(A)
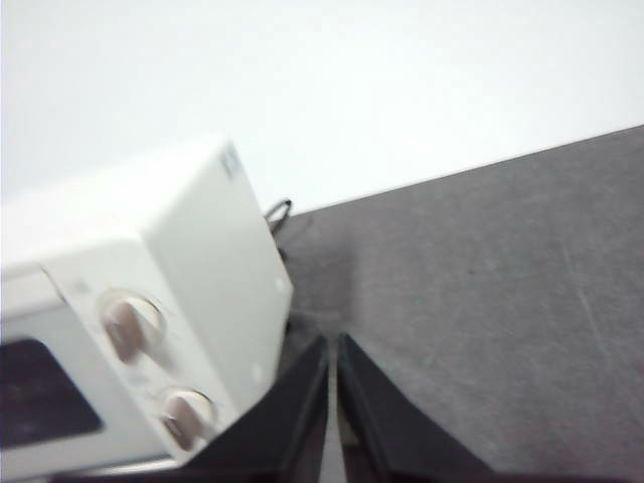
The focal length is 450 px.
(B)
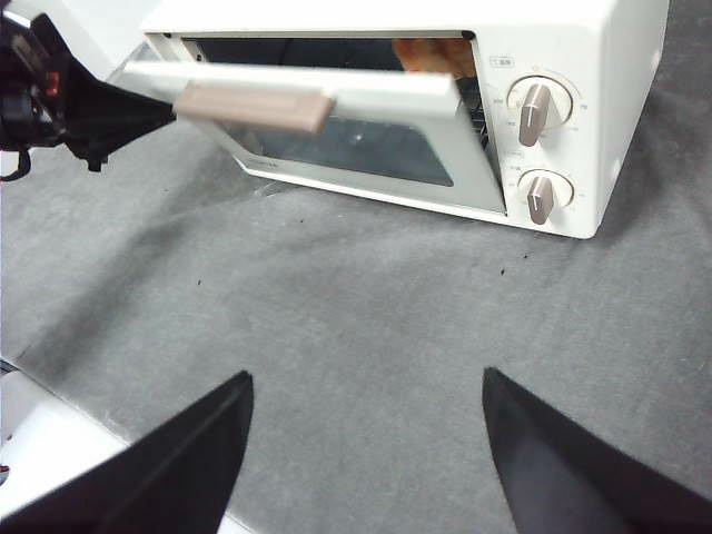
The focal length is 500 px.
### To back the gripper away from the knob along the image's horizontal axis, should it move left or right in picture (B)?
Left.

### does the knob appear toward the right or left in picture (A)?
Left.

